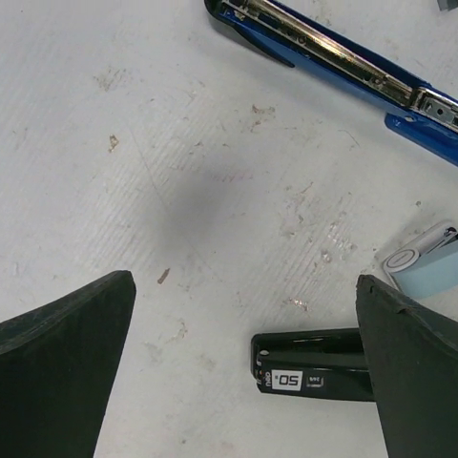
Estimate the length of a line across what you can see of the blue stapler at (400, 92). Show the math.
Physical size ≈ 3.3 cm
Endpoints: (385, 120), (411, 75)
Size in pixels = √((411 - 385)² + (120 - 75)²) = 52 px
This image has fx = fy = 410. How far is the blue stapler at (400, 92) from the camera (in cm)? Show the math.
Depth = focal length · physical size / size in pixels = 410 · 3.3 / 52 = 26.0 cm
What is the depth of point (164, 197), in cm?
27.1
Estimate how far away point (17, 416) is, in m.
0.078
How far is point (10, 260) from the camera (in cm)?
26.4
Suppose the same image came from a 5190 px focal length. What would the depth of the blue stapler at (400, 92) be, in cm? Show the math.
Depth = focal length · physical size / size in pixels = 5190 · 3.3 / 52 = 329.4 cm
